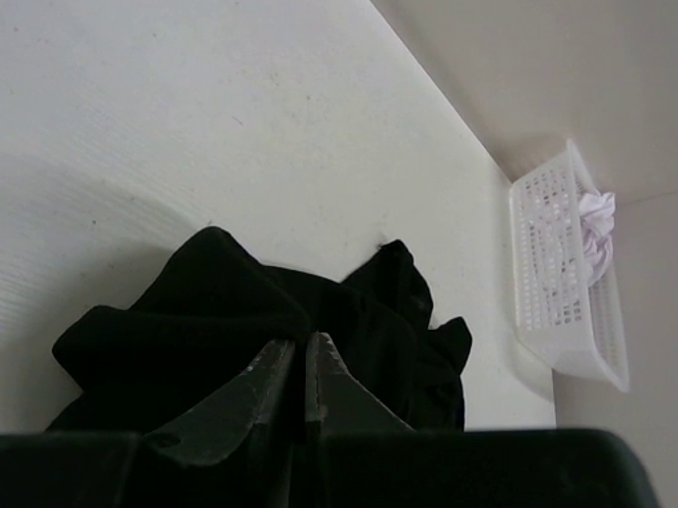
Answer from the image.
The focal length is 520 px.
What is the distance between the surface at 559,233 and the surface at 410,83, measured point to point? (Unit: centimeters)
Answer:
32.3 centimetres
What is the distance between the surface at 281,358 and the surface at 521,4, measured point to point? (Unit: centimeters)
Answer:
63.3 centimetres
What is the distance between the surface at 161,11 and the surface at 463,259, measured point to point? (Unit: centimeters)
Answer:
44.0 centimetres
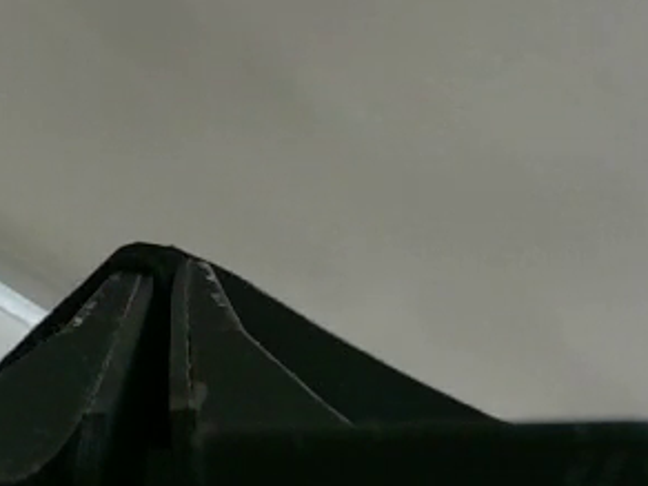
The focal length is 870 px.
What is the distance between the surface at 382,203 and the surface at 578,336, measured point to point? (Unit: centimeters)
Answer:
22.3 centimetres
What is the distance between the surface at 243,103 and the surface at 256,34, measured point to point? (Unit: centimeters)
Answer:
5.2 centimetres
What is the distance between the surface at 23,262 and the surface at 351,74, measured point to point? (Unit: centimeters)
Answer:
30.2 centimetres
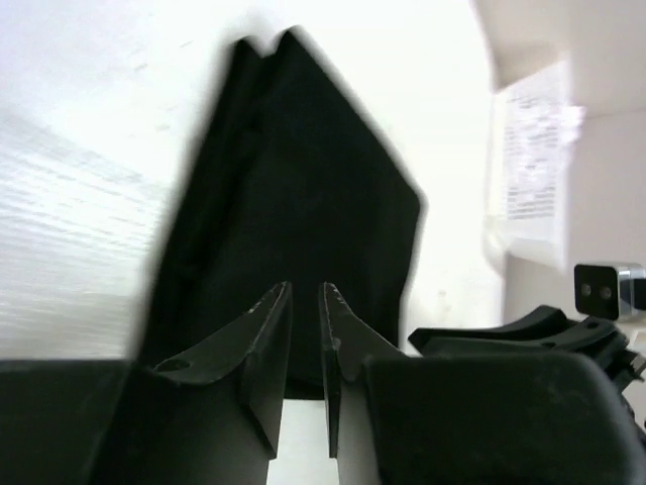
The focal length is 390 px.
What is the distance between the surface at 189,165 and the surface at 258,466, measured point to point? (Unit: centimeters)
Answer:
13.3 centimetres
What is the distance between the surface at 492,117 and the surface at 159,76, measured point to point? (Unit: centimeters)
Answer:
64.0 centimetres
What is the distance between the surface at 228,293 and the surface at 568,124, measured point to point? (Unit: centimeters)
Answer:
83.5 centimetres
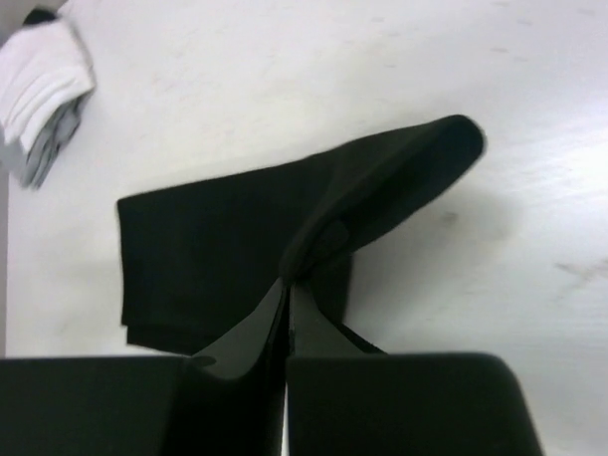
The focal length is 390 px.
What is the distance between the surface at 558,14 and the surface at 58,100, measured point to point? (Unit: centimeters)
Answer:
55.2 centimetres
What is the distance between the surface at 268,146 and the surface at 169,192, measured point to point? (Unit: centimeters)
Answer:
12.2 centimetres
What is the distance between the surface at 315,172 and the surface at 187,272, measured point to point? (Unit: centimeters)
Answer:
15.9 centimetres
